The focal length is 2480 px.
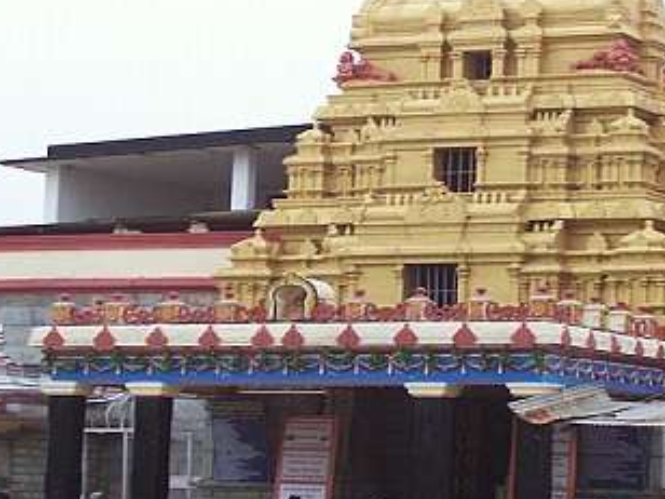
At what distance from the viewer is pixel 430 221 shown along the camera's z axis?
104 ft

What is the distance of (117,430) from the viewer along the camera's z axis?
34.3 meters

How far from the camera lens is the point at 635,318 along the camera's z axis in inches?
1134

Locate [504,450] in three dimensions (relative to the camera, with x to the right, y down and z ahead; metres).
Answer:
(2.16, 2.53, 31.14)

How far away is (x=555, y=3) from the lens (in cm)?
3207

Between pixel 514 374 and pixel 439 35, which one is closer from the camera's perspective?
pixel 514 374

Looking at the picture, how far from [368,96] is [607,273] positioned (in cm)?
427

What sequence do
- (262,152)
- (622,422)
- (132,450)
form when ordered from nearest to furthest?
1. (622,422)
2. (132,450)
3. (262,152)

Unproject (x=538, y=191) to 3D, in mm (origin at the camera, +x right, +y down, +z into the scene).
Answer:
(2628, -744, 31570)

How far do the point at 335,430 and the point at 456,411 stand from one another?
2002 mm

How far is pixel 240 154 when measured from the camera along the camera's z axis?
133ft

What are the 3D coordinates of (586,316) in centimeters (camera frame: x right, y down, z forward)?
(289, 76, 2814)

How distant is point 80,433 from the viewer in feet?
99.5

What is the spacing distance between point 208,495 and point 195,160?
1067 cm

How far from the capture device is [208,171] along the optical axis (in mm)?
43404

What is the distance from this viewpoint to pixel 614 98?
3120 cm

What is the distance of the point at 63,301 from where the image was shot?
3313cm

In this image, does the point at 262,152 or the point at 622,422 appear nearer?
the point at 622,422

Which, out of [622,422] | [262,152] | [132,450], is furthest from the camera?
[262,152]

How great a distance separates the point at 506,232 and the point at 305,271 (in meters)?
2.99

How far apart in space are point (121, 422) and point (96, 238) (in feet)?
8.96

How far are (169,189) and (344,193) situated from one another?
41.1ft

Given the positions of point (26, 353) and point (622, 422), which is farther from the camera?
point (26, 353)
